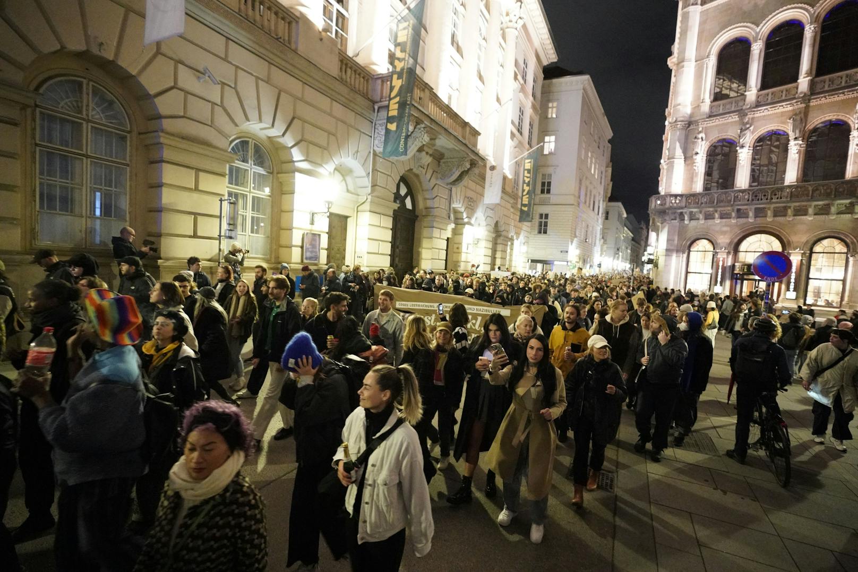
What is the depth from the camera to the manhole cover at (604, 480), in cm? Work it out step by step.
Edge pixels: (607, 471), (604, 491)
True span parallel to the image plane ≈ 23.9 cm
Apparent span = √((607 − 604)² + (491 − 471)²) = 20 px
Focal length ≈ 400 px
Distance from the camera = focal length × true span ÷ apparent span = 400 × 23.9 ÷ 20 = 478.0 cm
